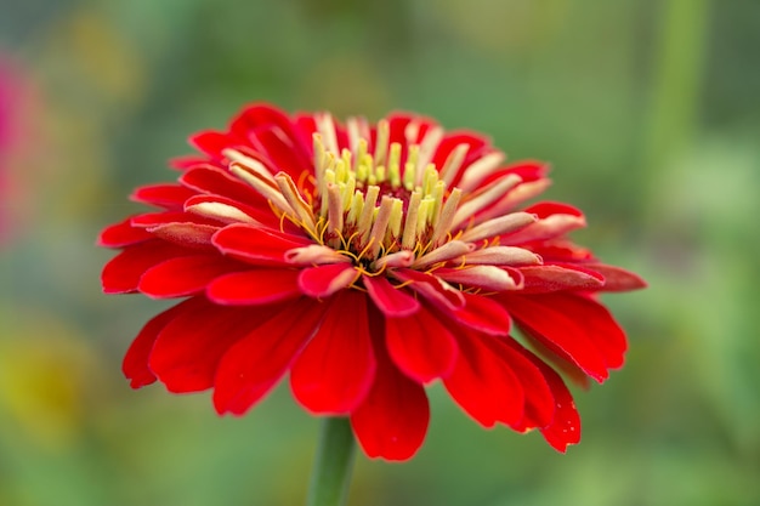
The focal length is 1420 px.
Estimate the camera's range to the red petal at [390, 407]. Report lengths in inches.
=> 8.1 in
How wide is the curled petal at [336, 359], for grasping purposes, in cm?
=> 1.1 cm
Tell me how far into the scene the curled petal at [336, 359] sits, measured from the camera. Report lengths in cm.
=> 20.3 cm
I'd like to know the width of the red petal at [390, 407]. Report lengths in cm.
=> 1.1 cm
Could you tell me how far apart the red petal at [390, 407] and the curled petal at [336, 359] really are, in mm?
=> 11 mm
